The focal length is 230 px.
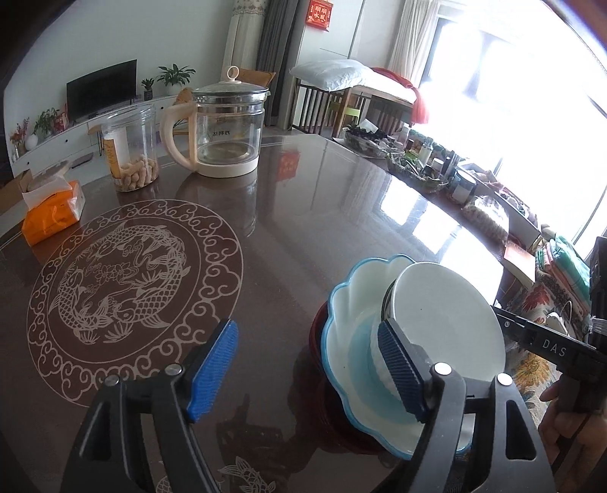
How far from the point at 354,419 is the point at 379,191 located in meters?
0.483

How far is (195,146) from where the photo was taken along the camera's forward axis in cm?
37.1

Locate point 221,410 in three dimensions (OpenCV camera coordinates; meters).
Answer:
(-0.074, 0.130, 0.163)

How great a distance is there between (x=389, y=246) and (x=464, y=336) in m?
0.232

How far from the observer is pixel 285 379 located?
19.8 cm

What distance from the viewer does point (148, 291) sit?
0.739 ft

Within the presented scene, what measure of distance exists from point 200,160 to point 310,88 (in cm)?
203.8

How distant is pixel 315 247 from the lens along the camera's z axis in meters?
0.327

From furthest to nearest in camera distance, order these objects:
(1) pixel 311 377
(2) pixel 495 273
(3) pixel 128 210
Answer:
(2) pixel 495 273, (3) pixel 128 210, (1) pixel 311 377

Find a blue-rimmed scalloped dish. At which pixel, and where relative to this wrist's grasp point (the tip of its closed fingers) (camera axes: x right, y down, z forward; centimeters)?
(349,341), offset (3.0, 2.2, 2.7)

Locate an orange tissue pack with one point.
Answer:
(53, 212)

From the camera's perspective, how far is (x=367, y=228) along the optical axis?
385mm

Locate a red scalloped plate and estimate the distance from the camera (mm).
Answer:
[315,334], 184 mm

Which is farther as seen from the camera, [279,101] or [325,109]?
[279,101]

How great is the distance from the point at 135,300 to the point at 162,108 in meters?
2.641

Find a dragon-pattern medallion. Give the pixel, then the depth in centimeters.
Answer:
(133,288), 22.2 centimeters

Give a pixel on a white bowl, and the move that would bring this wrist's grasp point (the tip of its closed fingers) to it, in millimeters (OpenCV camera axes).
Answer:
(447, 326), offset (111, 16, 24)

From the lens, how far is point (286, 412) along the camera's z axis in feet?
0.576

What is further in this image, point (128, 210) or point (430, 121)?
point (430, 121)

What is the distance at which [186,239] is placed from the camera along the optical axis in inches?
11.48

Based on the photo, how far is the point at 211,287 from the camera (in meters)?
0.250

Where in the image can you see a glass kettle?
(224, 129)

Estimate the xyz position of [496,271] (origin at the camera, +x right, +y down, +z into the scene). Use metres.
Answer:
(0.418, 0.022, 0.391)
